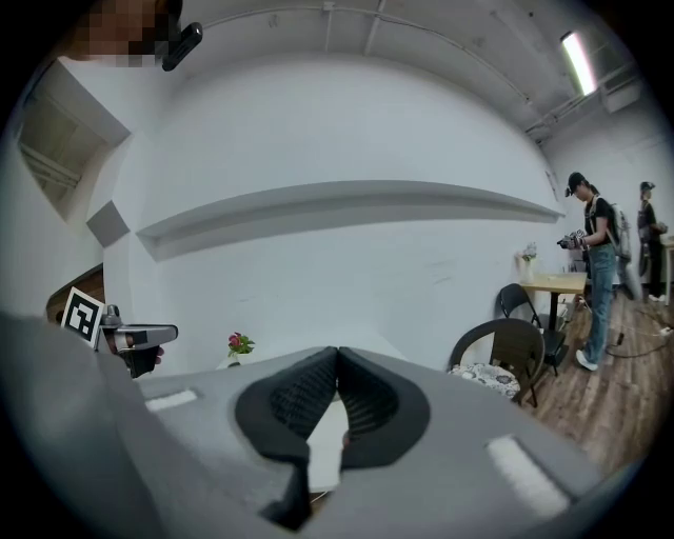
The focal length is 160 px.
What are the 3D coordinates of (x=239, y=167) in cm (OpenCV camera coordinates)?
(-44.4, -44.9, 57.8)

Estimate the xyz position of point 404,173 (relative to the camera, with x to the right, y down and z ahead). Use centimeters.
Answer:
(32.5, -46.2, 67.8)

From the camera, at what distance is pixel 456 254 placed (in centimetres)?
87.4

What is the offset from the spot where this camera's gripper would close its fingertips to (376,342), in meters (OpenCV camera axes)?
(0.183, 0.295, 0.579)

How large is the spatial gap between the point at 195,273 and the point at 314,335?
2.321 feet

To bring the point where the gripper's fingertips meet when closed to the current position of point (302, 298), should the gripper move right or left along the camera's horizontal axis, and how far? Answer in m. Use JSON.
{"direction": "left", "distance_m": 0.163}

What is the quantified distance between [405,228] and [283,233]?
0.650 m

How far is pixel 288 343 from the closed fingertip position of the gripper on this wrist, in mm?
730

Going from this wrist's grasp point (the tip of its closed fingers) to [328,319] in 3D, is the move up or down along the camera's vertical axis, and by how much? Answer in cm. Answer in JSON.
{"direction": "down", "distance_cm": 19.9}

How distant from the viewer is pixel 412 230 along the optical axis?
2.750ft

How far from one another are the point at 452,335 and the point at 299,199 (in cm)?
119.8

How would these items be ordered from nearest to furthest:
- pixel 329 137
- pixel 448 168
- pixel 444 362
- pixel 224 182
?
pixel 224 182, pixel 329 137, pixel 448 168, pixel 444 362

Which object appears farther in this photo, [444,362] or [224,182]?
[444,362]

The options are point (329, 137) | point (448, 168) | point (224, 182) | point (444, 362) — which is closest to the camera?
point (224, 182)

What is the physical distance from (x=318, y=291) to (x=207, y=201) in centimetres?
65.4

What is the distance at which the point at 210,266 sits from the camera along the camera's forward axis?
0.686m

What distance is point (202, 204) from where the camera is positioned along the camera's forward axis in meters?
0.547

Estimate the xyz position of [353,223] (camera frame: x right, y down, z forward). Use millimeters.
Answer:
(76, -225, 794)

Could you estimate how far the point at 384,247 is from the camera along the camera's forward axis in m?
0.809

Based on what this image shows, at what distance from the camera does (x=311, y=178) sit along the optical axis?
615 mm

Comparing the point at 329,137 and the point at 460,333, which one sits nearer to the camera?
the point at 329,137

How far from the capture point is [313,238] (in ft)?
2.503

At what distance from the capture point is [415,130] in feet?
2.371

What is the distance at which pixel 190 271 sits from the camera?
0.668 meters

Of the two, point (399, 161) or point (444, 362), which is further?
point (444, 362)

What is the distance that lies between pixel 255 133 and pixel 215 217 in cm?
47.6

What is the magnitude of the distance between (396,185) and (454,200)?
0.540 meters
